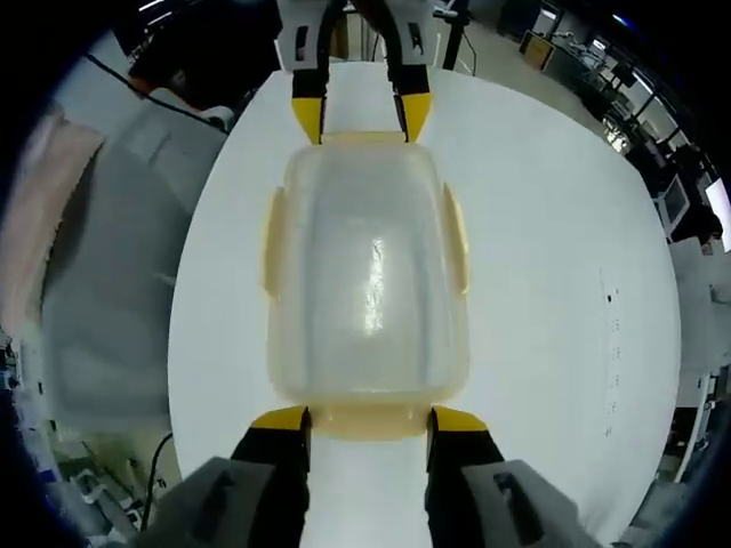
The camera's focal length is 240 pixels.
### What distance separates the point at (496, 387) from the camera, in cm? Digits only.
19.8

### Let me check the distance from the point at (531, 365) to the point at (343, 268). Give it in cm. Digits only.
21.5

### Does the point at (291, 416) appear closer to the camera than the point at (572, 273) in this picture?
Yes

